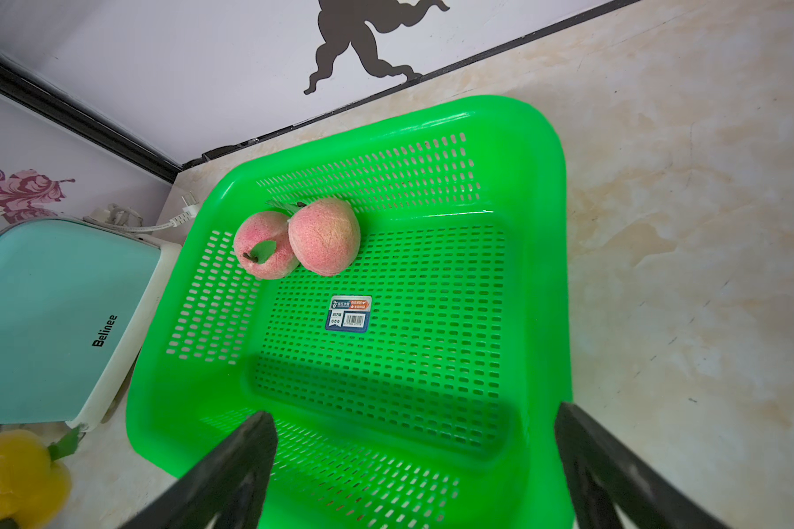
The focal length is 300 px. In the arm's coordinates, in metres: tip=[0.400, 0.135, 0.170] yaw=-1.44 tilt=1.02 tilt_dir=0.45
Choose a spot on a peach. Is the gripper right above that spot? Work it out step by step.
Peach: at (263, 227)
Going straight down, the gripper lands at: (509, 424)
Gap right in the image ~ -0.226 m
Gap up in the image ~ 0.176 m
Image right, in the arm's axes = (cos(yaw), sin(yaw)) = (cos(-1.44), sin(-1.44)) = (0.130, -0.991)
Image up, in the arm's axes = (-sin(yaw), cos(yaw)) = (0.991, 0.130)
Move = gap right * image right + gap up * image up = -0.226 * (0.130, -0.991) + 0.176 * (0.991, 0.130) = (0.145, 0.247) m
Target = tip + move = (0.400, 0.135) + (0.145, 0.247) = (0.545, 0.382) m
Length of the move = sqrt(0.145**2 + 0.247**2) = 0.286 m
Lined up (within 0.02 m)? 0.286 >= 0.02, so no
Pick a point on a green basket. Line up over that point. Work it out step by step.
Green basket: at (414, 409)
Going straight down, the gripper lands at: (509, 424)
Gap right in the image ~ -0.078 m
Gap up in the image ~ 0.009 m
Image right, in the arm's axes = (cos(yaw), sin(yaw)) = (cos(-1.44), sin(-1.44)) = (0.130, -0.991)
Image up, in the arm's axes = (-sin(yaw), cos(yaw)) = (0.991, 0.130)
Move = gap right * image right + gap up * image up = -0.078 * (0.130, -0.991) + 0.009 * (0.991, 0.130) = (-0.001, 0.078) m
Target = tip + move = (0.400, 0.135) + (-0.001, 0.078) = (0.399, 0.213) m
Length of the move = sqrt((-0.001)**2 + 0.078**2) = 0.078 m
Lined up before the move (within 0.02 m)? 0.078 >= 0.02, so no
